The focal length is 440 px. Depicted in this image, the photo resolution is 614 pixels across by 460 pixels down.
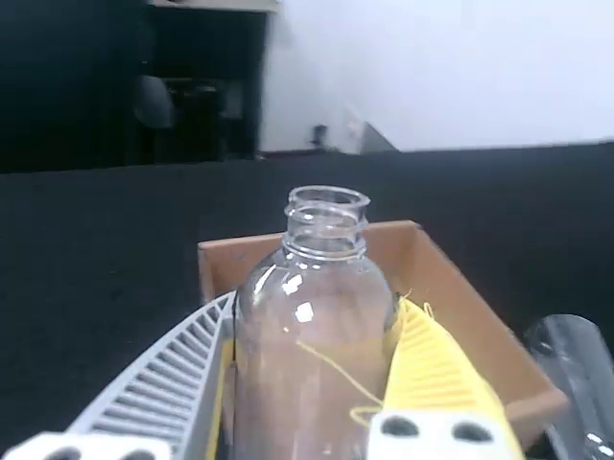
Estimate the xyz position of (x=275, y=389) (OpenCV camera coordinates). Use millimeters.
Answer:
(-5, 40, 107)

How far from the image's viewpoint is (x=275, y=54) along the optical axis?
1537 millimetres

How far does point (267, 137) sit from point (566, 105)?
1100mm

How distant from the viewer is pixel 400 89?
3.808 feet

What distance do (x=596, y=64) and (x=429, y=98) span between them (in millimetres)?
394

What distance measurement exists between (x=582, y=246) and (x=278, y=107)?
132.4 centimetres

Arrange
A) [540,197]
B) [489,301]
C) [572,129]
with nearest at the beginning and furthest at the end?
[489,301] < [540,197] < [572,129]

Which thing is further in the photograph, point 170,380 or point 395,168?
point 395,168

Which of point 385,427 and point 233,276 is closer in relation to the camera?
point 385,427

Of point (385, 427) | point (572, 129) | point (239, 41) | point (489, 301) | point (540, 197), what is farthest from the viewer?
point (239, 41)

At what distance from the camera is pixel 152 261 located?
14.15 inches

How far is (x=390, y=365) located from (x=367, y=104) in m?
1.268

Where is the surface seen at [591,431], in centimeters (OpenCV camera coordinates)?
(17.4, 12.2, 25.4)

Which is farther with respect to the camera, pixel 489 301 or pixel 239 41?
pixel 239 41

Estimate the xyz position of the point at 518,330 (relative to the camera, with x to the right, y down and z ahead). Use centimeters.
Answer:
(17.0, 8.1, 33.4)

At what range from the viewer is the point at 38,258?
35.0 cm

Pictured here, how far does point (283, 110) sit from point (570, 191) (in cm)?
122.9

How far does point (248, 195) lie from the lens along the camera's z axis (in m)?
0.462

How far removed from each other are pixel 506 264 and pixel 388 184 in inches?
6.31

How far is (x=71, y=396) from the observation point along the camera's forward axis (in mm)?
253

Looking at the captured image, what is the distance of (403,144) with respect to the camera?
1149mm

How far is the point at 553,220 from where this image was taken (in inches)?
18.73

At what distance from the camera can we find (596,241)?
448 mm
